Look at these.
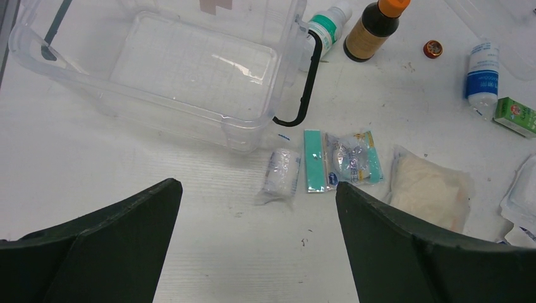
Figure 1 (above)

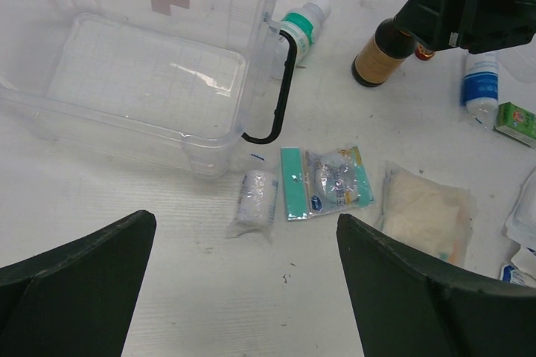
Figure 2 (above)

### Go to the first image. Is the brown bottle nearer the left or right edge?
right

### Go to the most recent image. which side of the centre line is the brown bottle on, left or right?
right

